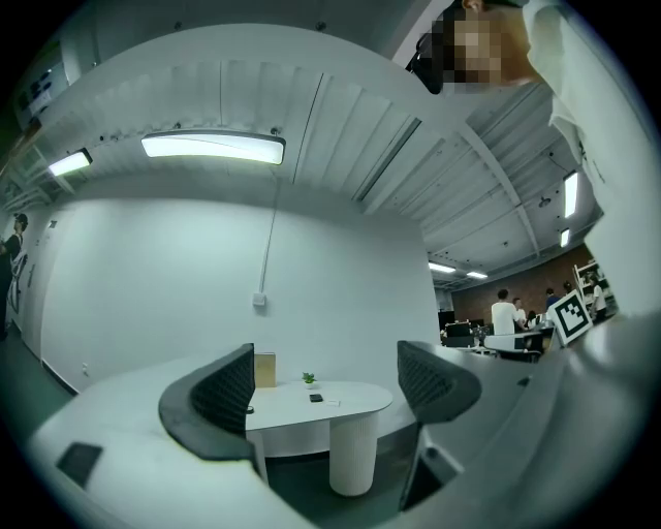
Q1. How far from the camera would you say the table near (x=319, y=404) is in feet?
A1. Estimated at 2.1 ft.

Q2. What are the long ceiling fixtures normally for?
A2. They are normally used to light up a room.

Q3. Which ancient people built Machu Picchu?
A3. The Inca built Machu Picchu in the 15th century.

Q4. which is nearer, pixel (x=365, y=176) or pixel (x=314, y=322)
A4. Pixel (x=314, y=322) is closer to the camera.

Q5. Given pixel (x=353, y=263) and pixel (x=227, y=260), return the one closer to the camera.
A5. It's pixel (x=227, y=260).

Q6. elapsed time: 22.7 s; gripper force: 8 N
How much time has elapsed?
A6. 22.7 s

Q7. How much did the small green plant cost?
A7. The photo can't show what the plant cost.

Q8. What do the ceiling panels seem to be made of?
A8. Corrugated metal

